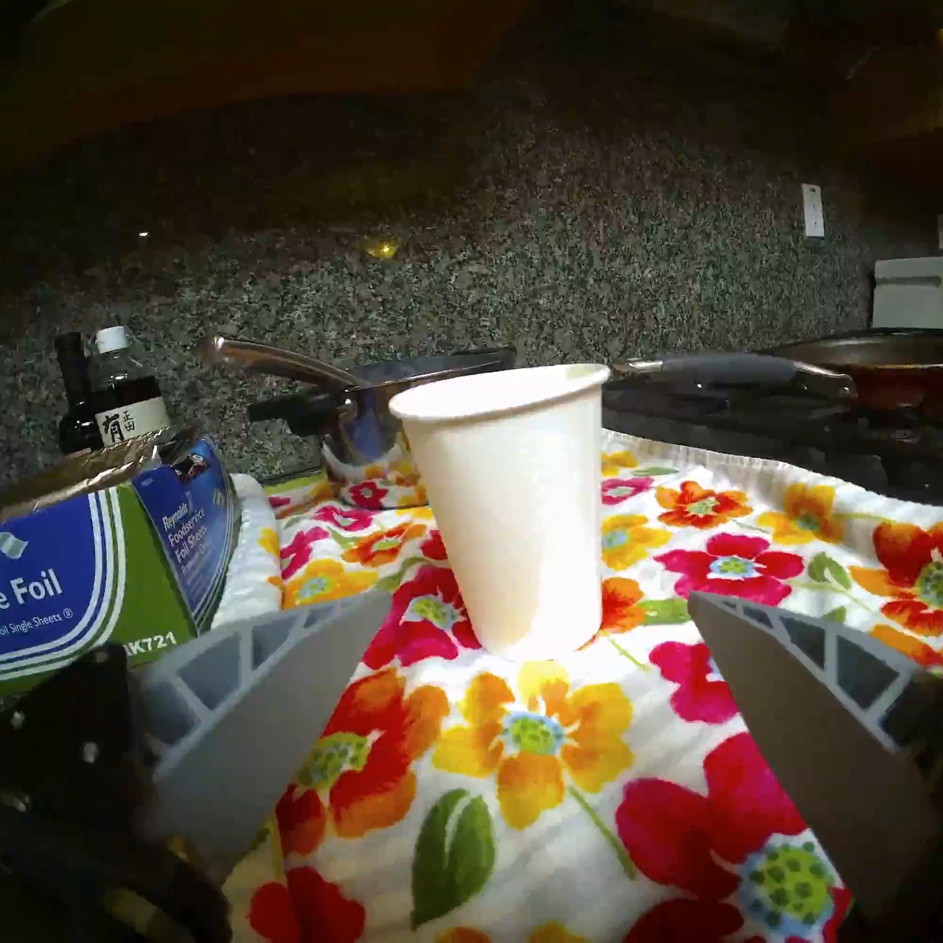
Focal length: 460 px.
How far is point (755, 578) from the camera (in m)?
0.21
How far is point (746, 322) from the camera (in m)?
0.87
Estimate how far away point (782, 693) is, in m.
0.07
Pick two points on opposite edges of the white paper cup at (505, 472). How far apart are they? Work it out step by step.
Real span ≈ 12.7 cm
Endpoints: (497, 372), (520, 659)
Apparent span = sqrt((520 - 497)^2 + (659 - 372)^2) = 288 px
